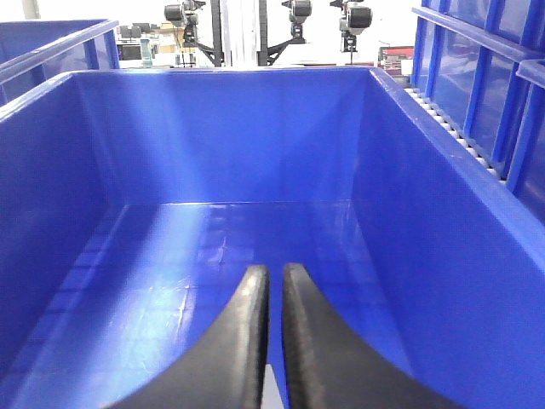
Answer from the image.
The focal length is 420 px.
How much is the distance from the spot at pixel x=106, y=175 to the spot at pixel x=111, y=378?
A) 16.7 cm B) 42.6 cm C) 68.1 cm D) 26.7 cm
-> D
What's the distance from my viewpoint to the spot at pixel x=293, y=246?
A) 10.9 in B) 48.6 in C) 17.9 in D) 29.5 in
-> C
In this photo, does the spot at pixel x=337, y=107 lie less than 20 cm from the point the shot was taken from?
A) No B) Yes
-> A
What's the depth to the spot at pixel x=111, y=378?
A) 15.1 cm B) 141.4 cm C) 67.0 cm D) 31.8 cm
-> D
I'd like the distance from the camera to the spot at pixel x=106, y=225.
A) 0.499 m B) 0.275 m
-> A
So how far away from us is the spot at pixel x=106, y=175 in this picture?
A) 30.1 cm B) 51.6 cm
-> B
